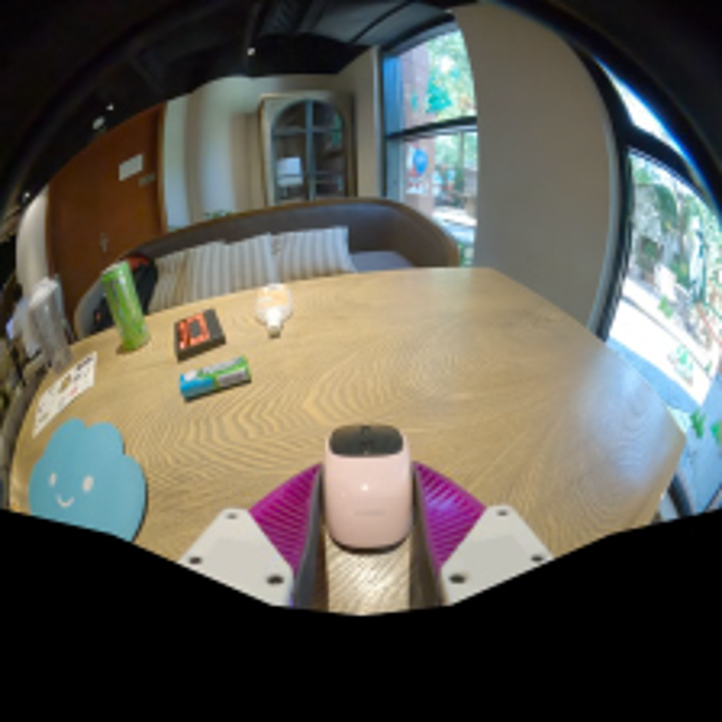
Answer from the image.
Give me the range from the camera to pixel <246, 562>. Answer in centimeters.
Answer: 6.5 cm.
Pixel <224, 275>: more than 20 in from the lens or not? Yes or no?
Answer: Yes.
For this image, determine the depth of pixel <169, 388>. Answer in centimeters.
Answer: 28.7 cm.
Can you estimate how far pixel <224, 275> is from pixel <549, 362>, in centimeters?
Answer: 114.9 cm.
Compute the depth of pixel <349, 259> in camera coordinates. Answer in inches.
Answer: 45.1 in.
